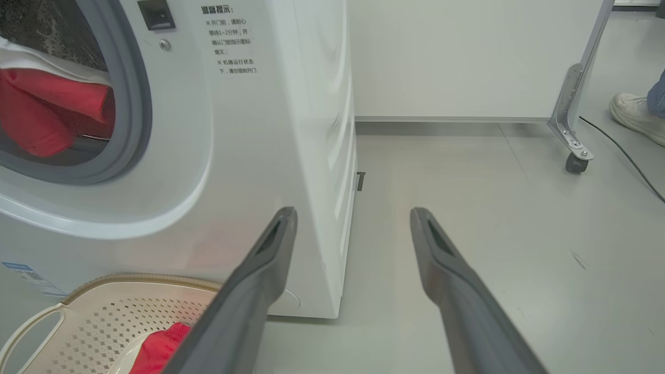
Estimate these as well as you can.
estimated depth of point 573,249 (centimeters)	56.3
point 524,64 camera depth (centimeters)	77.3
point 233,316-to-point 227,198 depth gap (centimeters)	24.9
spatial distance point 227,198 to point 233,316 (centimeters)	26.6
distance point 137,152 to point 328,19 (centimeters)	29.0
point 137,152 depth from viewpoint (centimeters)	31.3
